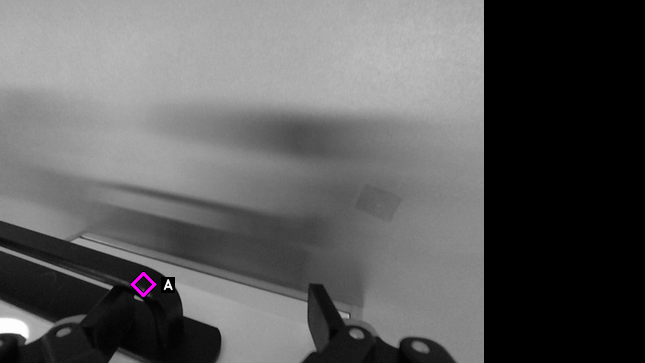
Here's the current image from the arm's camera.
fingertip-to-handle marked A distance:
4.6 centimetres
